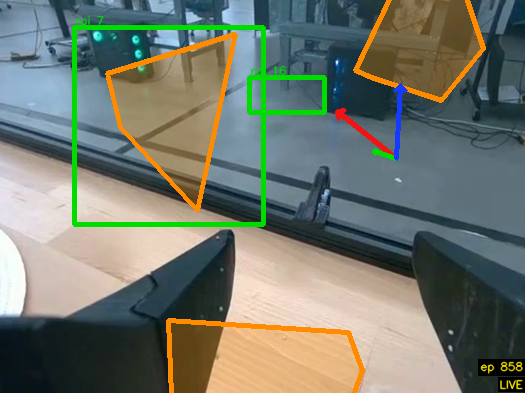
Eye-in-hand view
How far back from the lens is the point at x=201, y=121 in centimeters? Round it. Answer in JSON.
{"value_cm": 246}

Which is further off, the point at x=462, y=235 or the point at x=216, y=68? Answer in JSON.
{"value": "point at x=216, y=68"}

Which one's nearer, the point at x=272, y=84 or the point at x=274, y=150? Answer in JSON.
{"value": "point at x=274, y=150"}

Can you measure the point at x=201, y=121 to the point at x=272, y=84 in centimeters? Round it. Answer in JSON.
{"value_cm": 92}

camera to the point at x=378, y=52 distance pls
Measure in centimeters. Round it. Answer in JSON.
{"value_cm": 224}

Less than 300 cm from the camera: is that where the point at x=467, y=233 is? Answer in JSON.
{"value": true}

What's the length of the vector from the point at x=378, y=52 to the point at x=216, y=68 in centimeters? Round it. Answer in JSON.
{"value_cm": 170}

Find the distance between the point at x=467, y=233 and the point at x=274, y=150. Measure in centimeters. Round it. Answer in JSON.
{"value_cm": 113}

